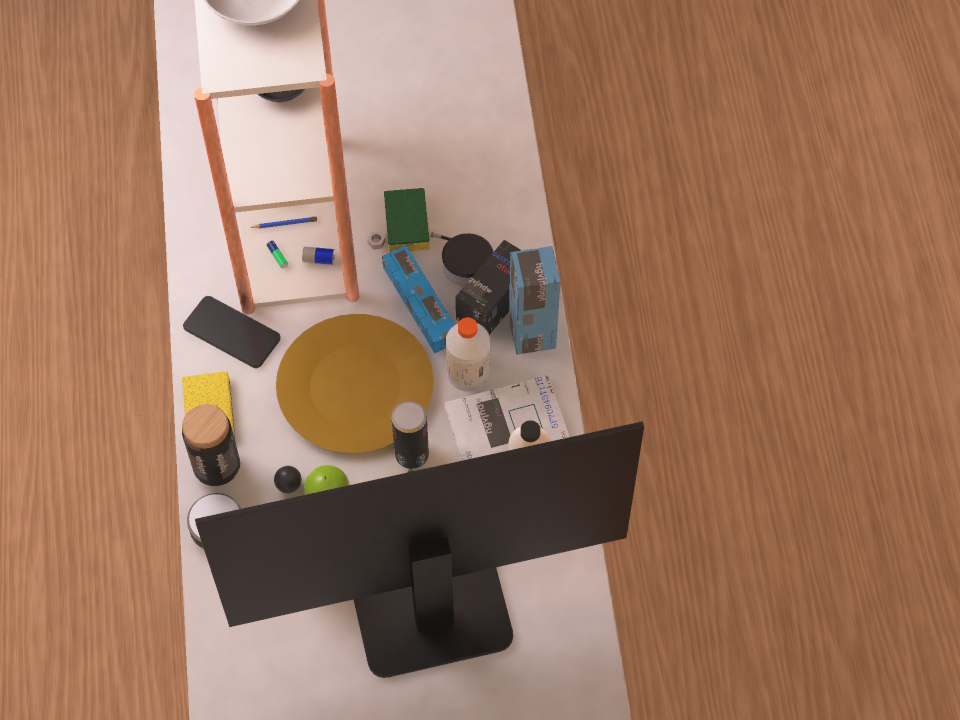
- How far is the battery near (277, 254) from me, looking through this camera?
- 3.15 metres
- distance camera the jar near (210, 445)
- 2.86 metres
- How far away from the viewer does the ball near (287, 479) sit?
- 2.94 metres
